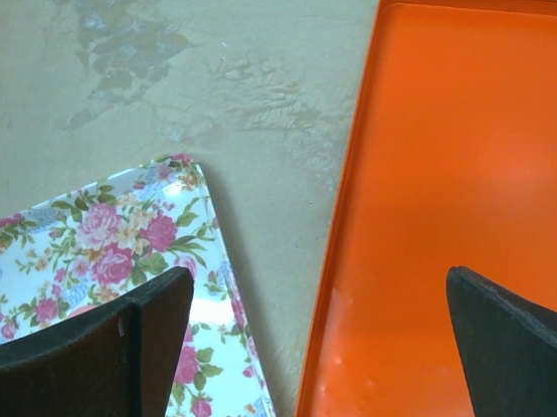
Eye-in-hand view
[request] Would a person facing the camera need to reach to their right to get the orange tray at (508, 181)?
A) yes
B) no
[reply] B
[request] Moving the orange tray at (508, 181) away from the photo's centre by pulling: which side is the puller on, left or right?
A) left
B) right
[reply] B
